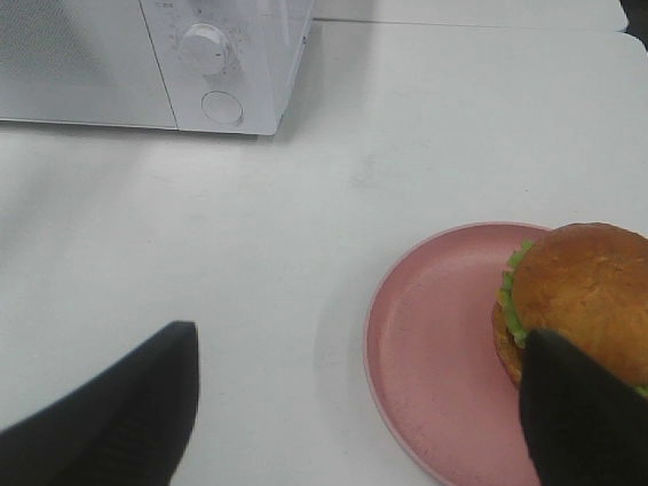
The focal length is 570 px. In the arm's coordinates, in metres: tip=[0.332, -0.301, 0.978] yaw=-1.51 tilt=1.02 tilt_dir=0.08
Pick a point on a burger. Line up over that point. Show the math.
Burger: at (601, 295)
Where the gripper would land: below the picture
Offset right in the picture ≈ 0.115 m
Offset up in the picture ≈ 0.093 m
Picture right, in the arm's axes = (cos(yaw), sin(yaw)) = (cos(-1.51), sin(-1.51)) = (0.061, -0.998)
Picture up, in the arm's axes = (-sin(yaw), cos(yaw)) = (0.998, 0.061)
Move = offset right × picture right + offset up × picture up = 0.115 × (0.061, -0.998) + 0.093 × (0.998, 0.061) = (0.100, -0.109) m
New position = tip + move = (0.332, -0.301) + (0.100, -0.109) = (0.432, -0.410) m
Distance to move = √(0.100² + (-0.109)²) = 0.148 m
Lined up before moving (within 0.02 m)? 0.148 ≥ 0.02, so no
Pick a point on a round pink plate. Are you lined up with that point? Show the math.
Round pink plate: at (429, 358)
Where the gripper would land: below the picture
Offset right in the picture ≈ 0.040 m
Offset up in the picture ≈ 0.109 m
Picture right, in the arm's axes = (cos(yaw), sin(yaw)) = (cos(-1.51), sin(-1.51)) = (0.061, -0.998)
Picture up, in the arm's axes = (-sin(yaw), cos(yaw)) = (0.998, 0.061)
Move = offset right × picture right + offset up × picture up = 0.040 × (0.061, -0.998) + 0.109 × (0.998, 0.061) = (0.111, -0.033) m
New position = tip + move = (0.332, -0.301) + (0.111, -0.033) = (0.443, -0.334) m
Distance to move = √(0.111² + (-0.033)²) = 0.116 m
Lined up (within 0.02 m)? 0.116 ≥ 0.02, so no
